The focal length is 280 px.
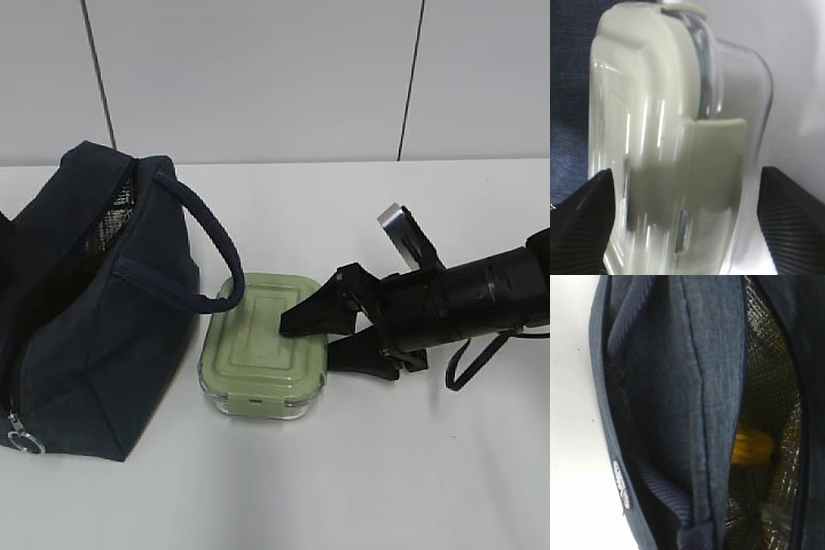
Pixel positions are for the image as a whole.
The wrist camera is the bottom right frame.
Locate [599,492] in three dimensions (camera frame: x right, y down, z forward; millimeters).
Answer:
(-86, 79, 285)

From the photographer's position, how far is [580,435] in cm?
28.7

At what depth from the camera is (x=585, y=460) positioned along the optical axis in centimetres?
28.6

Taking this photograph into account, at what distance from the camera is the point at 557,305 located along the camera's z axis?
29.4cm

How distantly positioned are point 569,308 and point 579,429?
12.7 cm

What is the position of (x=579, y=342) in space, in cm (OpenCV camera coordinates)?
(-11.2, -7.3, 29.5)

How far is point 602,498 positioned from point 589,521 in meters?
0.025

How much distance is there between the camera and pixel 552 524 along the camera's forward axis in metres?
0.277

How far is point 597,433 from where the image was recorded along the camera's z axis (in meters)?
0.290

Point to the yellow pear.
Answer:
(752, 447)

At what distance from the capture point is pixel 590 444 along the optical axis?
288 millimetres

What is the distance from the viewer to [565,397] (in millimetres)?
288

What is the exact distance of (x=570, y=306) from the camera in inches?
11.66

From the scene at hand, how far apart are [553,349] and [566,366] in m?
0.021

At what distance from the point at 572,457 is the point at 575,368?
8.9 cm
